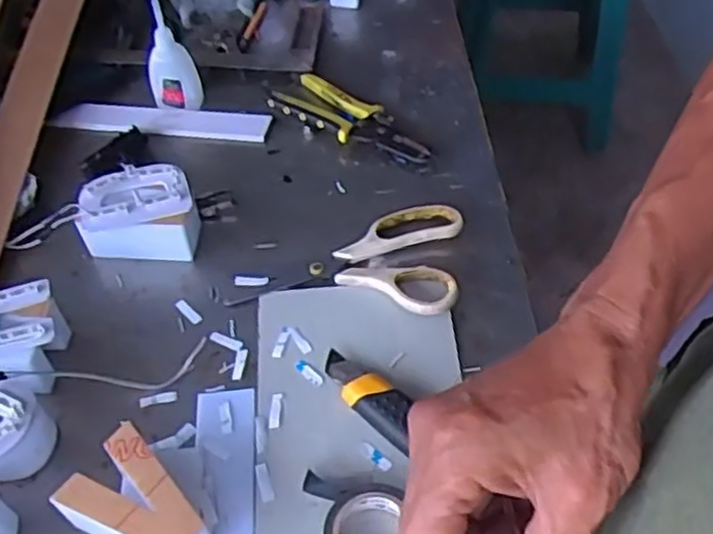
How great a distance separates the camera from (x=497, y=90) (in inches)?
67.34

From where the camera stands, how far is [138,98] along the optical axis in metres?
0.716

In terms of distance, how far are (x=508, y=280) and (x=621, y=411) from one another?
0.297 m

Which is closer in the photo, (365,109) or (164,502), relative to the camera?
(164,502)

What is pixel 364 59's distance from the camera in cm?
74.1

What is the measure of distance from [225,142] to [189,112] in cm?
4.7

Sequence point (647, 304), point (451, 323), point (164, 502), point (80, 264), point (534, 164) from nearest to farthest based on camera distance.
point (647, 304) < point (164, 502) < point (451, 323) < point (80, 264) < point (534, 164)

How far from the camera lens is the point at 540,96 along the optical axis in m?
1.723

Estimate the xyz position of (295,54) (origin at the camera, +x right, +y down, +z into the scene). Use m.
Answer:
(-0.059, -0.206, 0.735)

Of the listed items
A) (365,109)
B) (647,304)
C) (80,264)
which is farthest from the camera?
(365,109)

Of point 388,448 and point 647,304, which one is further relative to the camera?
point 388,448

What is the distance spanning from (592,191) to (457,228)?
4.162 ft

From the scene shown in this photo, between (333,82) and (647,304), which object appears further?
(333,82)

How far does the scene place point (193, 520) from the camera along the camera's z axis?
0.414 m

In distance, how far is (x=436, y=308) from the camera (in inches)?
20.96

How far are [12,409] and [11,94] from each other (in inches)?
14.83

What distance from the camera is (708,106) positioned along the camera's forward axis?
0.343 m

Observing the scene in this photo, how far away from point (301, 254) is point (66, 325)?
0.180 m

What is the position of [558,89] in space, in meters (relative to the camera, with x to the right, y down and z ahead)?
(0.464, -0.406, 1.735)

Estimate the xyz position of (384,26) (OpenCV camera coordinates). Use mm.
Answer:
(29, -248, 782)

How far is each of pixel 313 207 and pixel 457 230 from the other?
12.2 cm

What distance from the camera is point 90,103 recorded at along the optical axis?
0.702 meters

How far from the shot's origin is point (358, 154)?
663mm
